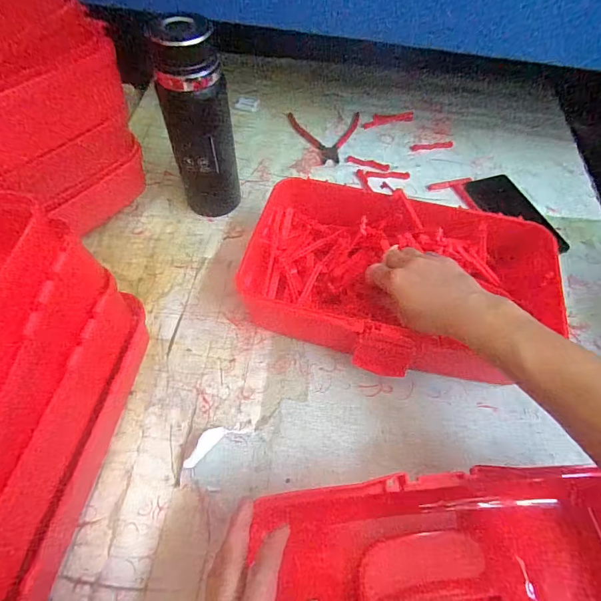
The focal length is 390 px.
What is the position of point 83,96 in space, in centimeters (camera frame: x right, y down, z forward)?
(-23.6, -22.2, 42.8)

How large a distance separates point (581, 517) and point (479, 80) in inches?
28.22

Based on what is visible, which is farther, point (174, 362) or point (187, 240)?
point (187, 240)

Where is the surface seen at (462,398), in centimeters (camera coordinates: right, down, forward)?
(18.8, 11.4, 45.7)

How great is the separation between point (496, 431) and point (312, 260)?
0.290 metres

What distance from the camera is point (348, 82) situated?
0.729 metres

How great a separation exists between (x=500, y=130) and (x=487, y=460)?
592 millimetres

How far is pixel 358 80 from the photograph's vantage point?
2.382 ft

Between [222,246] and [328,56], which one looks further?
[328,56]

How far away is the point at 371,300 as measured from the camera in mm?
450

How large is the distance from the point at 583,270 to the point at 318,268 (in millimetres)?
379

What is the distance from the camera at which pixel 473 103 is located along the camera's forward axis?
0.744 m

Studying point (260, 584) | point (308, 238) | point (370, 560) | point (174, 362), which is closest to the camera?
point (260, 584)

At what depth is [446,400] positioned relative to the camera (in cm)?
45.7

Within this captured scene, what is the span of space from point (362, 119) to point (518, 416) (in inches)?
21.90

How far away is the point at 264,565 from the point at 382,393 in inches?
8.91

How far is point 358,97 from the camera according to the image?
0.737 metres

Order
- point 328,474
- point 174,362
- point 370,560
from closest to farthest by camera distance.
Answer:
point 370,560
point 328,474
point 174,362

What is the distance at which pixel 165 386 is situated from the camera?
0.451 metres

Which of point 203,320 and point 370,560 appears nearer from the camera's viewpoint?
point 370,560

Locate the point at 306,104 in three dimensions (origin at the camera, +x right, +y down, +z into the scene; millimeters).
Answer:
(11, -371, 743)

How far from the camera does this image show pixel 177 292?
0.516 meters

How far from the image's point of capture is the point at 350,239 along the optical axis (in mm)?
502
